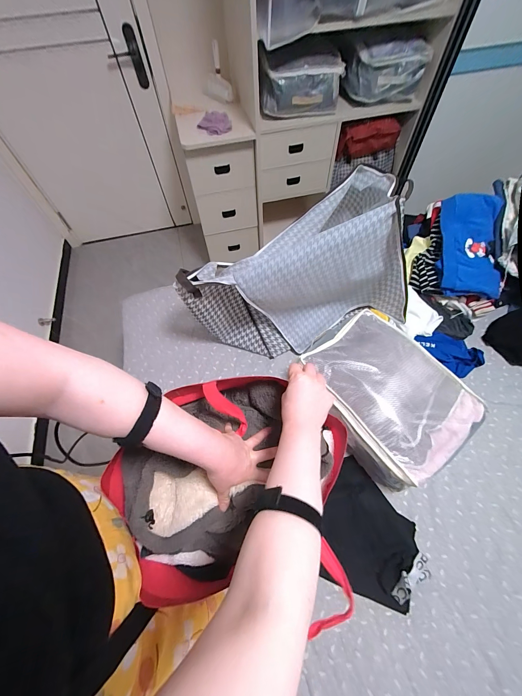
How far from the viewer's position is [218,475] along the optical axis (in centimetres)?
41.1

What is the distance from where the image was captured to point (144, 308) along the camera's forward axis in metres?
1.12

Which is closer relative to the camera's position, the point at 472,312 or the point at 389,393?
the point at 389,393

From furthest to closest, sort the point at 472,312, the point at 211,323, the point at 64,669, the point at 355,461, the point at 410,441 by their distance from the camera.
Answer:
the point at 472,312
the point at 211,323
the point at 355,461
the point at 410,441
the point at 64,669

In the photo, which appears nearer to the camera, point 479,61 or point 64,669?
point 64,669

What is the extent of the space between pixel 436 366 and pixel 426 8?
1.27 m

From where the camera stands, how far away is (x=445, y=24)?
1.04 metres

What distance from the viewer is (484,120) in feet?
4.08

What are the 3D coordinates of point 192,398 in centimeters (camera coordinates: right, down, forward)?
(-13.5, 10.1, 55.6)

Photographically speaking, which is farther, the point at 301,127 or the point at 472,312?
the point at 301,127

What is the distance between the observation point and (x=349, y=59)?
1111mm

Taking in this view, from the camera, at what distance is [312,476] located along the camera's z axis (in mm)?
340

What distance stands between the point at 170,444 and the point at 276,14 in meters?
1.32

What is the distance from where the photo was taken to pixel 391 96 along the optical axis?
49.22 inches

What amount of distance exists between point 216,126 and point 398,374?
1296 millimetres

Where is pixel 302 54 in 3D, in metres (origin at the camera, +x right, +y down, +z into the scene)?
(0.156, -1.112, 1.060)

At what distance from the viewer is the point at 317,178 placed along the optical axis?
1496mm

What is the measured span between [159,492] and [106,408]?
239 mm

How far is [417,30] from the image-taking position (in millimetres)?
1047

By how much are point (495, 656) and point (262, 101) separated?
188.5 cm

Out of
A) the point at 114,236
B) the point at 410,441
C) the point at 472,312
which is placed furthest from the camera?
the point at 114,236

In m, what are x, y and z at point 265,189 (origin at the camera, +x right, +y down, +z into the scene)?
(0.026, -0.884, 1.559)

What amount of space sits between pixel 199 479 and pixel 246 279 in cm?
48.4
